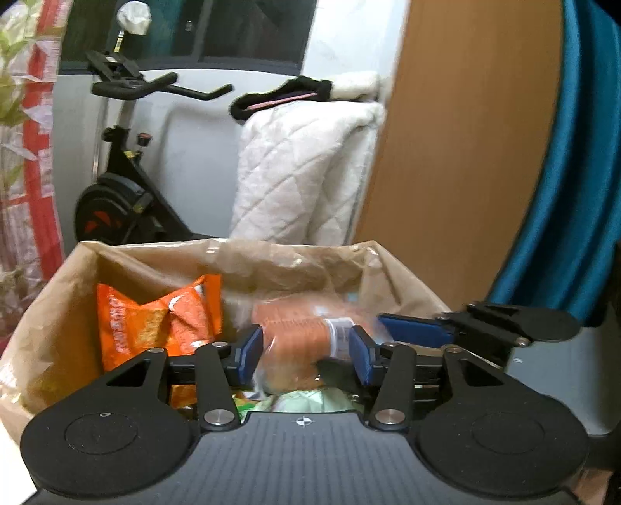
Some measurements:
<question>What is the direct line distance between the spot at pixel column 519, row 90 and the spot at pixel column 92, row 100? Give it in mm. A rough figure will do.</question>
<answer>1584 millimetres</answer>
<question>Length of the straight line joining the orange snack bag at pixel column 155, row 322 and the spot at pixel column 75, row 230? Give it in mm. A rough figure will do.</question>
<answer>1223 millimetres</answer>
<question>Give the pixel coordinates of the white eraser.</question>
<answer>No white eraser in this image</answer>
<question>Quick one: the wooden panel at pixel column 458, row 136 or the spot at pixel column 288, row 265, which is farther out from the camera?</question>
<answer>The wooden panel at pixel column 458, row 136</answer>
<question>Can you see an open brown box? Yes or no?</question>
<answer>Yes</answer>
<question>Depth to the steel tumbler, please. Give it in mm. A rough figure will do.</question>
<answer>No steel tumbler visible</answer>
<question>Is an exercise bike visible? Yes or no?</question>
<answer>Yes</answer>
